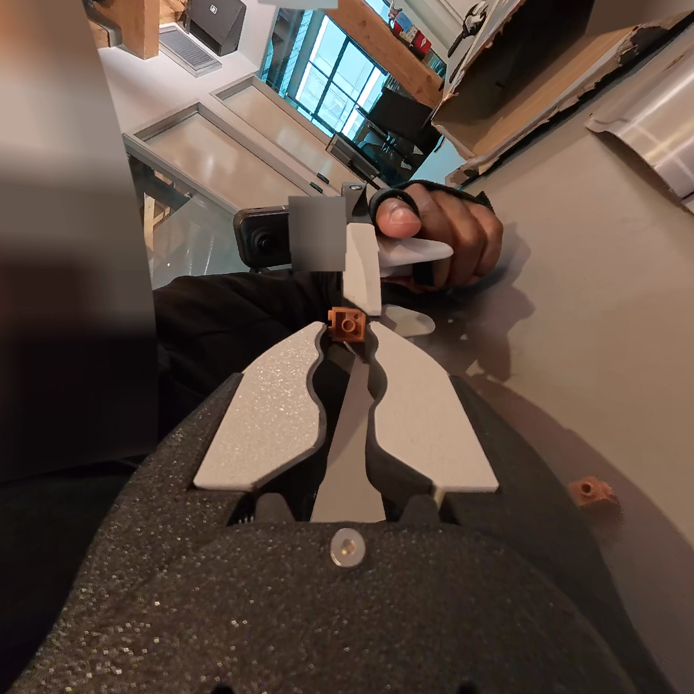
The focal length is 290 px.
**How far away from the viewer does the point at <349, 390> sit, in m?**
0.370 meters, roughly.

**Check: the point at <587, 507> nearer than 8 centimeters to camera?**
no

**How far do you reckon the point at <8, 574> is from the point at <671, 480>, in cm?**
Approximately 38.1 centimeters.

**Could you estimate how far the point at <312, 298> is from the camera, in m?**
I'd say 0.448 meters.

